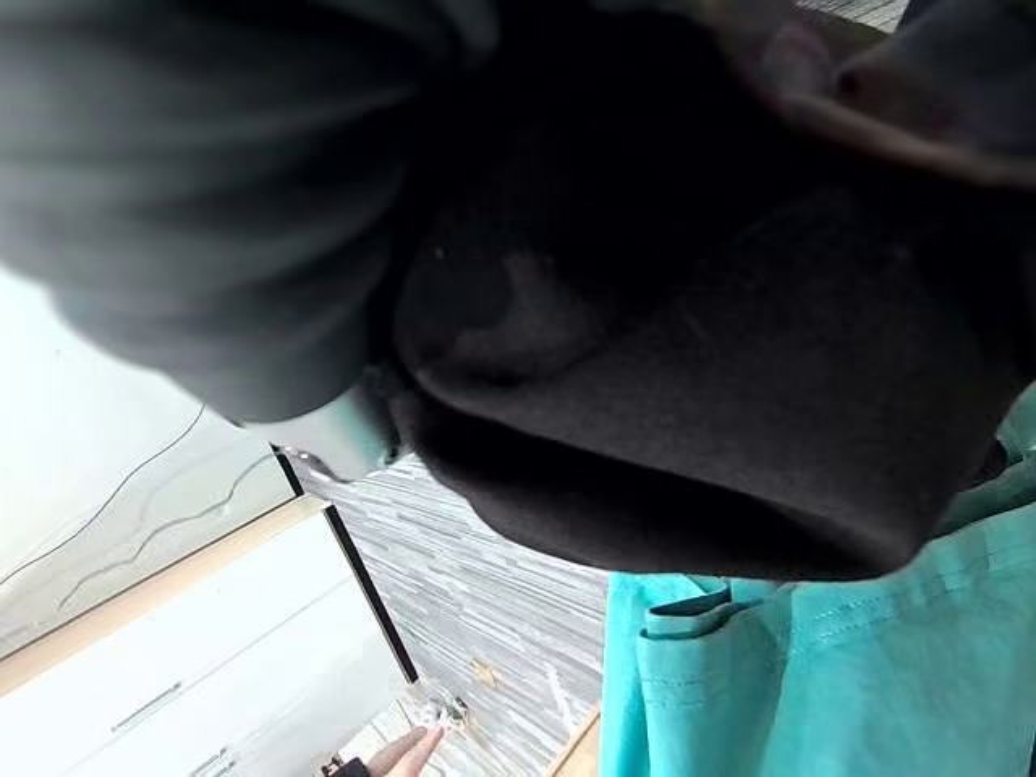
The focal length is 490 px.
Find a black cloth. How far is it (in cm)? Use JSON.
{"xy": [706, 339], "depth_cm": 7.4}
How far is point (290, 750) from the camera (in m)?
1.715
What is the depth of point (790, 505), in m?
0.077
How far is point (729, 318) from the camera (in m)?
0.075
